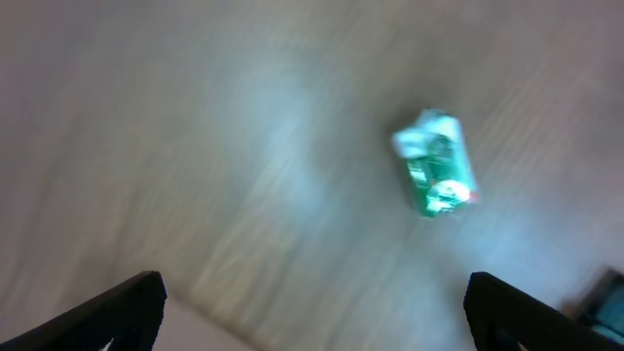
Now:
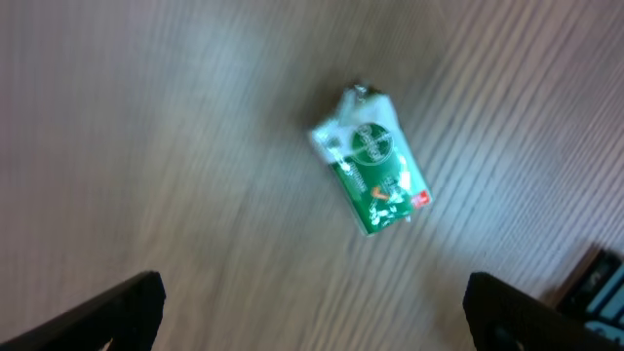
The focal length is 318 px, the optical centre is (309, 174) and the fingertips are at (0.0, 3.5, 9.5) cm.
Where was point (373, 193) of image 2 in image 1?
[436, 185]
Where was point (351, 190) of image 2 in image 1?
[420, 181]
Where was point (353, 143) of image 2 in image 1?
[428, 146]
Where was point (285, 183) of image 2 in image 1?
[366, 172]
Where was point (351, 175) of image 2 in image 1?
[421, 169]
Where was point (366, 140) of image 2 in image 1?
[438, 146]
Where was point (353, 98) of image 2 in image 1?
[431, 116]
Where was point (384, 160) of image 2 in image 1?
[450, 162]
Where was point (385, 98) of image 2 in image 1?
[455, 120]
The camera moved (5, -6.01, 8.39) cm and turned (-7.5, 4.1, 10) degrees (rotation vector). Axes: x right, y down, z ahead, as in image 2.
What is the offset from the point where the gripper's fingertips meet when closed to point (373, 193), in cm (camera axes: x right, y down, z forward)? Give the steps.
Same point in image 1: (436, 185)
Lens distortion: small
Without the rotation = (436, 185) rotated by (7.5, -4.1, -10) degrees = (408, 124)
Disparity in y = 124 − 193 = -69 px
Pixels from centre = 124 − 174 = -50 px
Depth = (focal length × move down − pixels from centre × move ahead) / disparity = (318 × (-6.01) − (-50) × 8.39) / (-69) = (-1911.18 − (-419.5)) / (-69) = -1491.68 / (-69) = 21.6 cm
Right of the camera = (x − centre x) × depth / focal length = (373 − 309) × 21.6 / 318 = 4.3 cm
Down from the camera = (y − centre y) × depth / focal length = (193 − 174) × 21.6 / 318 = 1.3 cm
Offset = (right, down, depth) − fingertips = (4.3, 1.3, 21.6) − (0.0, 3.5, 9.5) = (4.3, -2.2, 12.1) cm
Between the fingers? no
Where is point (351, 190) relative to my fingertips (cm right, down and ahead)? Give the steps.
Same point in image 1: (420, 181)
Lens distortion: small
Without the rotation = (420, 181) rotated by (7.5, -4.1, -10) degrees = (392, 122)
Disparity in y = 122 − 190 = -68 px
Pixels from centre = 122 − 174 = -52 px
Depth = (focal length × move down − pixels from centre × move ahead) / disparity = (318 × (-6.01) − (-52) × 8.39) / (-68) = (-1911.18 − (-436.28)) / (-68) = -1474.9 / (-68) = 21.7 cm
Right of the camera = (x − centre x) × depth / focal length = (351 − 309) × 21.7 / 318 = 2.9 cm
Down from the camera = (y − centre y) × depth / focal length = (190 − 174) × 21.7 / 318 = 1.1 cm
Offset = (right, down, depth) − fingertips = (2.9, 1.1, 21.7) − (0.0, 3.5, 9.5) = (2.9, -2.4, 12.2) cm
Between the fingers? no
